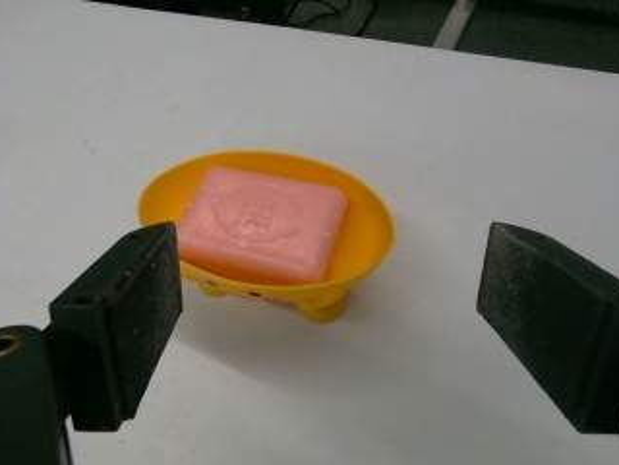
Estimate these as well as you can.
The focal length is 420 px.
How much depth separates the spot at pixel (310,421) from the spot at pixel (561,74)? (in inches) -> 4.4 in
In three-dimensional space, how far apart are the spot at pixel (467,136) and the spot at pixel (387,212)? (in inches) -> 5.1 in
The spot at pixel (354,278) nearer to the lens than the spot at pixel (416,111)? Answer yes or no. -> Yes
I need to know if the spot at pixel (467,136) is closer than 8 in to the camera. Answer yes or no. -> No
Need the farther of the spot at pixel (387,212) and the spot at pixel (88,237) from the camera. -> The spot at pixel (88,237)
